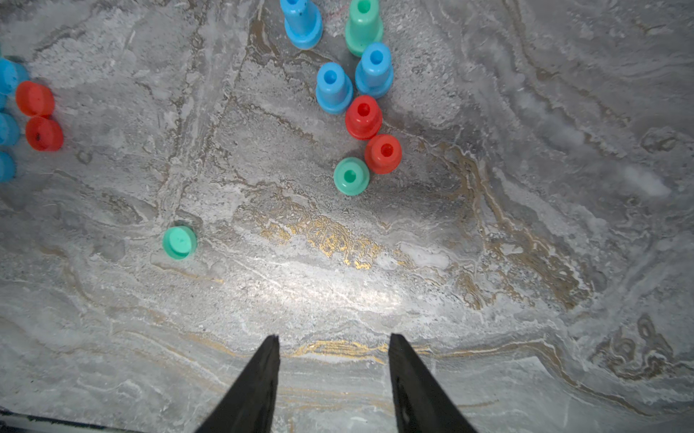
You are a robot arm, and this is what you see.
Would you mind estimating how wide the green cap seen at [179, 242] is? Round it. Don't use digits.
one inch
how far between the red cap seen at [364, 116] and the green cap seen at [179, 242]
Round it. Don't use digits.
seven inches
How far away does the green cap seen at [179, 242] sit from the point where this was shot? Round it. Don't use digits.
eight inches
